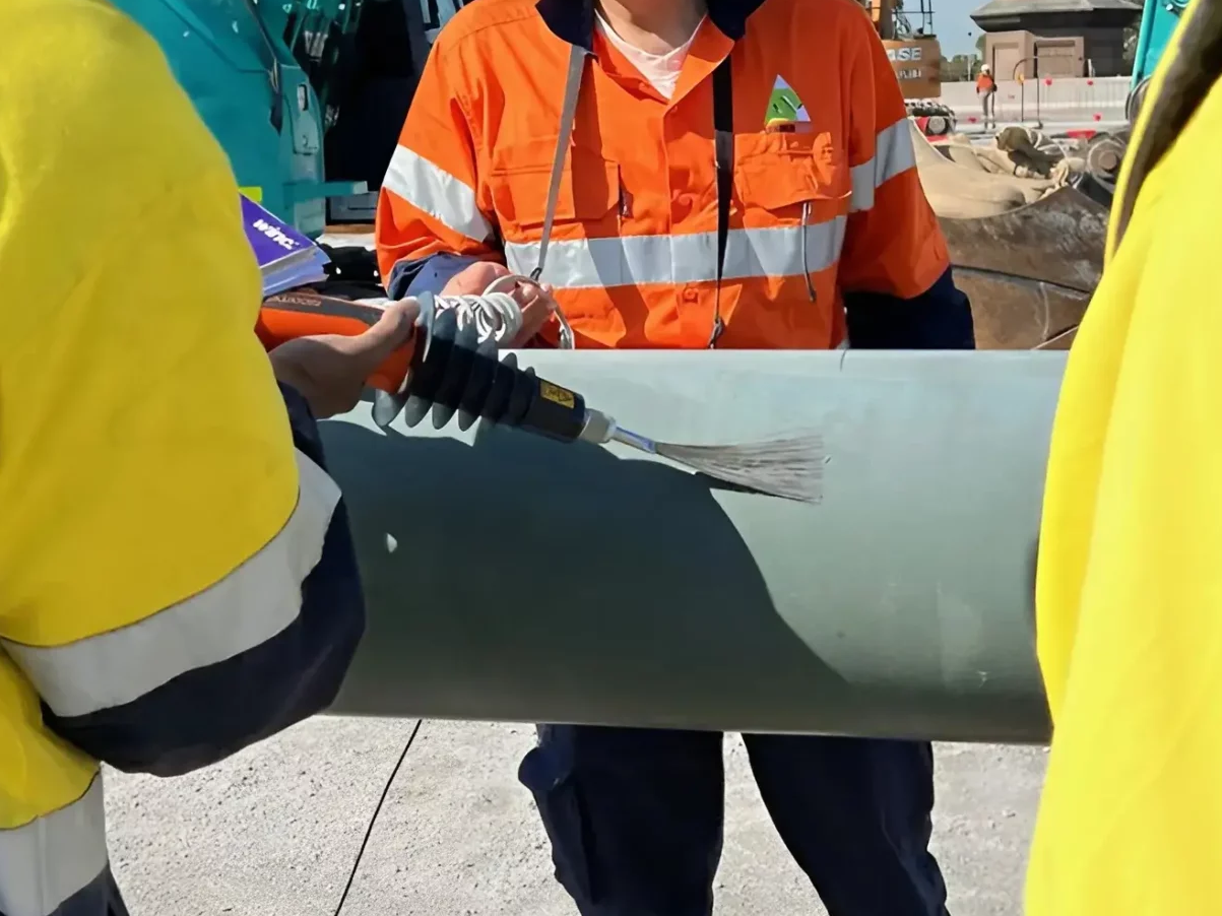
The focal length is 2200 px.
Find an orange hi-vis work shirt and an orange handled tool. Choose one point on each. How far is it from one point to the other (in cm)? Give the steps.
Orange hi-vis work shirt: at (667, 164), depth ≈ 234.9 cm
Orange handled tool: at (530, 398), depth ≈ 163.8 cm
Offset in the image plane ≈ 26.0 cm
Depth offset = 234.9 - 163.8 = 71.1 cm
Total distance = sqrt(offset in the image plane^2 + depth offset^2) = sqrt(26.0^2 + 71.1^2) = 75.7 cm
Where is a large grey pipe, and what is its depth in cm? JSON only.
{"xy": [714, 559], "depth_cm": 164.7}
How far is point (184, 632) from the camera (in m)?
1.290
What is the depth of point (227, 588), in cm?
129.5
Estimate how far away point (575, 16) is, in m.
2.383
